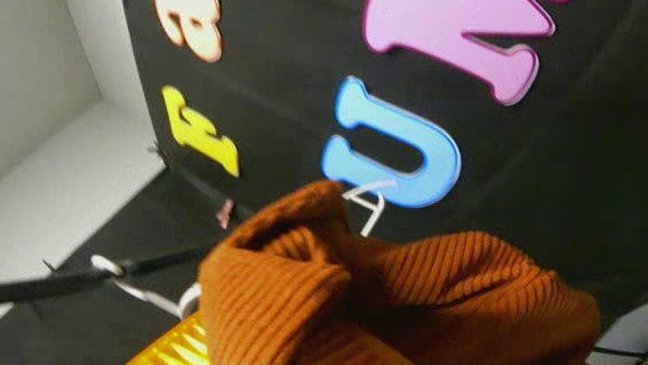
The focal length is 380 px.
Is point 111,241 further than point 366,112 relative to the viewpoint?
Yes

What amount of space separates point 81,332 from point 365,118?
1.29 m

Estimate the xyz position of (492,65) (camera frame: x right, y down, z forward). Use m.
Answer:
(0.251, -0.176, 0.467)

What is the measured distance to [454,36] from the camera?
461 mm

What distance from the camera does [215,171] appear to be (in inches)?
47.28

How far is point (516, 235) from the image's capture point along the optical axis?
718 millimetres

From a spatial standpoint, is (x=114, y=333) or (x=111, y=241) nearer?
(x=114, y=333)

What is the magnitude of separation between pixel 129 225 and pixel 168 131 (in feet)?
1.72

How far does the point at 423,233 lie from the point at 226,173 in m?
0.66

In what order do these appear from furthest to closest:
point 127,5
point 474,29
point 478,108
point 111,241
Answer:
point 111,241 > point 127,5 > point 478,108 > point 474,29

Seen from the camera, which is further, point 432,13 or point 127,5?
point 127,5

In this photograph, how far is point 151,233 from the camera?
1.34 m

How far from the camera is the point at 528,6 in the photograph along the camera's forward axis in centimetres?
36.9

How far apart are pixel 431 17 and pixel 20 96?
79.17 inches

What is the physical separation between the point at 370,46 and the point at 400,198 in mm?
396

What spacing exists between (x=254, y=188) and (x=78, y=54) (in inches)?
59.12

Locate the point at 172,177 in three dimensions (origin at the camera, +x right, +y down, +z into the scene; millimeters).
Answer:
(-635, -7, 1450)

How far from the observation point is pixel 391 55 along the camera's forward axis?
0.54 meters

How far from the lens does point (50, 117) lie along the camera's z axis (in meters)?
1.66

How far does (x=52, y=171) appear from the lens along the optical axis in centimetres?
155.4

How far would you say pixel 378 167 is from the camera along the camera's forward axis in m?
0.76

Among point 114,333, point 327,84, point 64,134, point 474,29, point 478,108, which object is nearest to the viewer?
point 474,29

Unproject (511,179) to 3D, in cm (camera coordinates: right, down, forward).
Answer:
(34.9, 0.8, 61.9)
